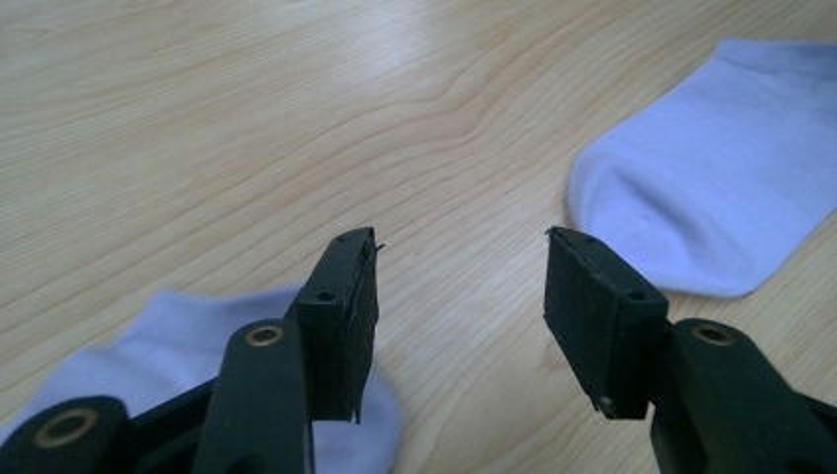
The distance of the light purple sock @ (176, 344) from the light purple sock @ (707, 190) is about 205 mm.
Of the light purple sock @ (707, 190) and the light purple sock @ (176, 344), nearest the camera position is the light purple sock @ (176, 344).
